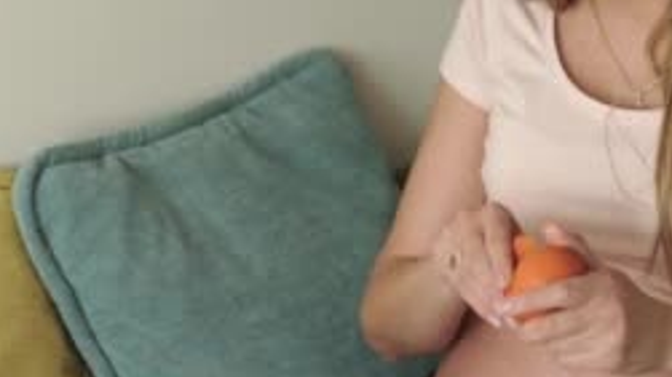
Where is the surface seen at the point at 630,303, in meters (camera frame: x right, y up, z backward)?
(0.20, -0.08, -0.91)

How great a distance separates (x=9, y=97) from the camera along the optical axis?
4.21 ft

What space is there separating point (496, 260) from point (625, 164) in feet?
0.71

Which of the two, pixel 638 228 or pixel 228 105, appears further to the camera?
pixel 228 105

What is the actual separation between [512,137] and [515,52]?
0.26ft

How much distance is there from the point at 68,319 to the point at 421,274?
324 mm

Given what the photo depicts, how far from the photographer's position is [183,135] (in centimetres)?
133

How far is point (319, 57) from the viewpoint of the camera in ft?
4.67

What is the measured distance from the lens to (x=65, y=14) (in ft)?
4.21

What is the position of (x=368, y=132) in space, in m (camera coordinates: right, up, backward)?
(0.03, 0.06, -1.42)

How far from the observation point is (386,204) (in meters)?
1.39

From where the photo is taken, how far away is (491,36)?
1234mm

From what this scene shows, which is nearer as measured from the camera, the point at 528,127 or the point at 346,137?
the point at 528,127

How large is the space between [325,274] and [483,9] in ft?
0.99

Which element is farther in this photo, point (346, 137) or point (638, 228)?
point (346, 137)

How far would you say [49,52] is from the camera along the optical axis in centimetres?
129

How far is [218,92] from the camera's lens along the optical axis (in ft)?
4.62

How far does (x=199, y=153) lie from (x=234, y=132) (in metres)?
0.05

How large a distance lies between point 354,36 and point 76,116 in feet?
1.08

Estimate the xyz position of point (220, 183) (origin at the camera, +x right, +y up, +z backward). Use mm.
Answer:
(-111, 6, -1310)

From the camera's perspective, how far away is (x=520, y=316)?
908 millimetres
